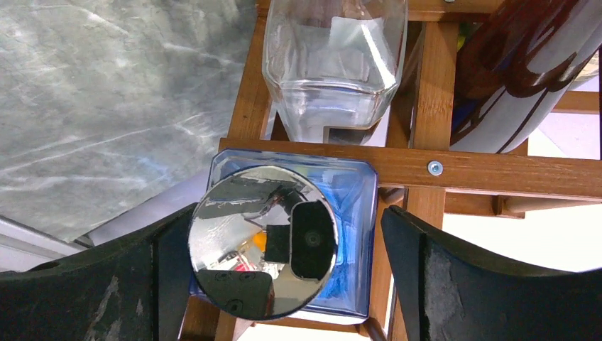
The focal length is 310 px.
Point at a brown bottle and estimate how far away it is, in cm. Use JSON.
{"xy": [527, 51], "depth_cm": 14.3}
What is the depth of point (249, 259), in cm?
9.2
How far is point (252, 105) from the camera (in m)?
0.180
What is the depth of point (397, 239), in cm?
12.0
